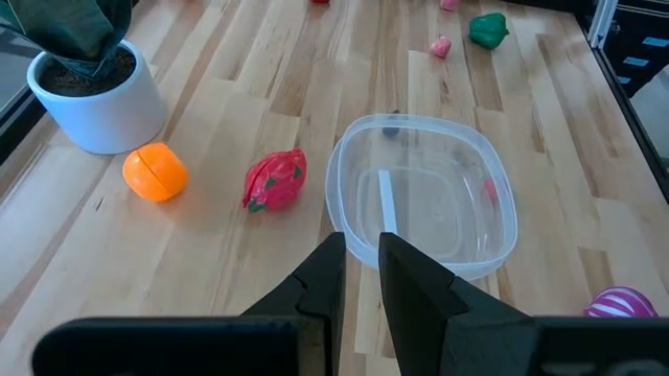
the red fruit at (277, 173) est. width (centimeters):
5.4
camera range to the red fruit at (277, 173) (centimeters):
30.3
